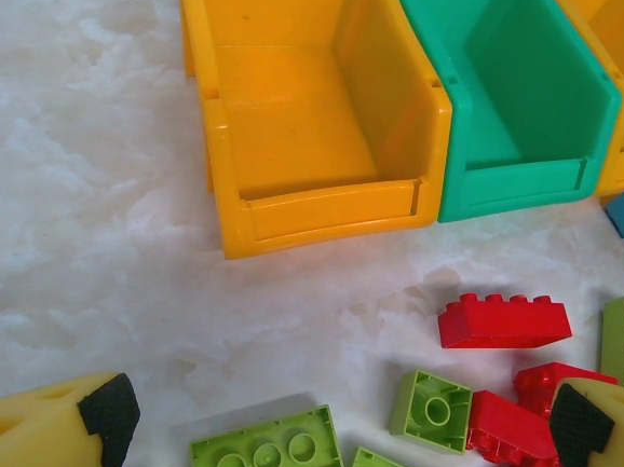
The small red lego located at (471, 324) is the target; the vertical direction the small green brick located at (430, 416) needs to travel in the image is up.
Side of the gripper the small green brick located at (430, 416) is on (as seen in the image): right
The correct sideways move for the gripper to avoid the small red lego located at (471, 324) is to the left.
